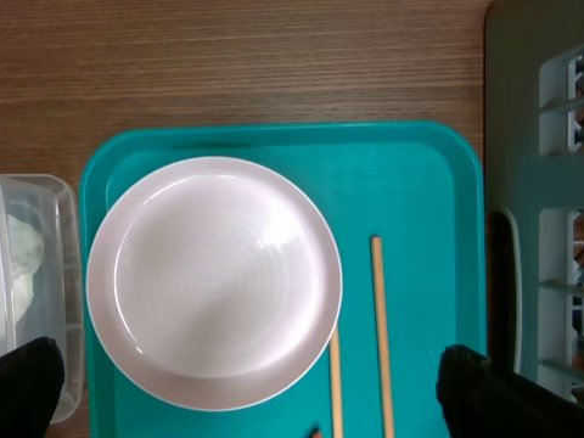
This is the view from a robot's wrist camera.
Question: Width of the plate greater than 40 cm? Answer yes or no.
Answer: No

Question: The plate — depth?
Answer: About 30.4 cm

